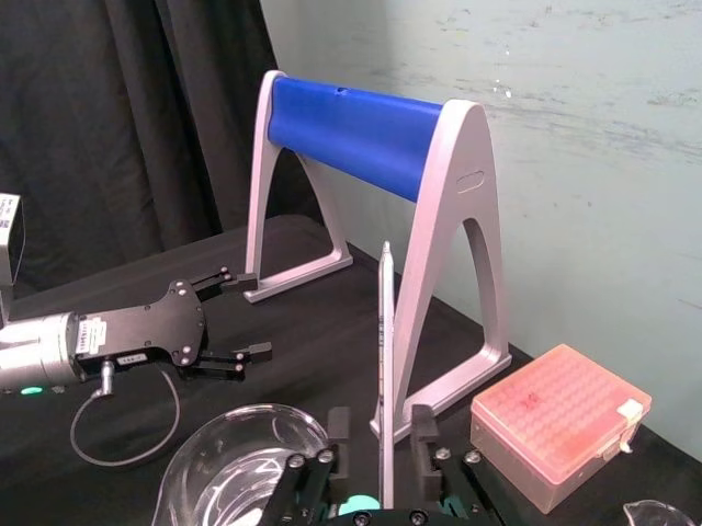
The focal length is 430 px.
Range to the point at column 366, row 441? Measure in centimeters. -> I'd estimate 38.5 cm.
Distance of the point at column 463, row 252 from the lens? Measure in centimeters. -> About 87.6 cm.
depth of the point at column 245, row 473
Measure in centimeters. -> Around 28.3 cm.
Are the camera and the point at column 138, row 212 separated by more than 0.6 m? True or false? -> true
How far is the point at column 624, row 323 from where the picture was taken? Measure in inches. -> Approximately 25.2 in.
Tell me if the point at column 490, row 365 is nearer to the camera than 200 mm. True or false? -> false
